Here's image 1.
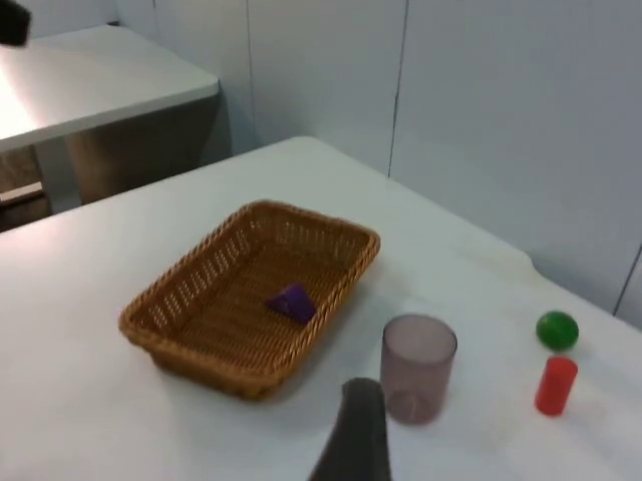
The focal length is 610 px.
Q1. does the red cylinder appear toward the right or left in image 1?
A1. right

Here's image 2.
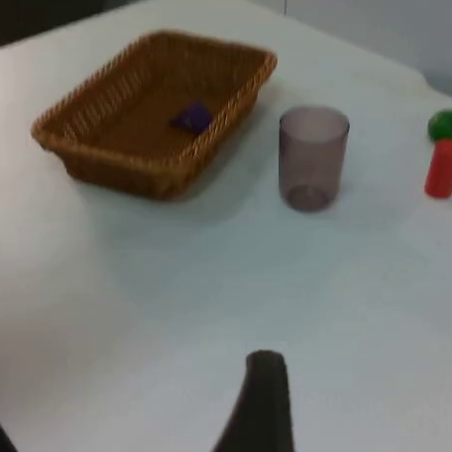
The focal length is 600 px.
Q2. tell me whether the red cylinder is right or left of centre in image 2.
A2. right

